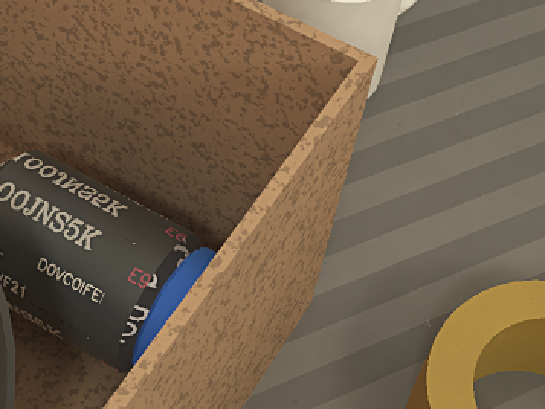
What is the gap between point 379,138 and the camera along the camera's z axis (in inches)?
24.98

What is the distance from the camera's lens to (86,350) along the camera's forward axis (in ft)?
1.65

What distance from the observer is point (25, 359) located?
1.739ft

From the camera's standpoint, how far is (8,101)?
0.57m

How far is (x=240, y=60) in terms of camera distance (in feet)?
1.52

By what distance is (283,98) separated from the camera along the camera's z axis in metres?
0.47
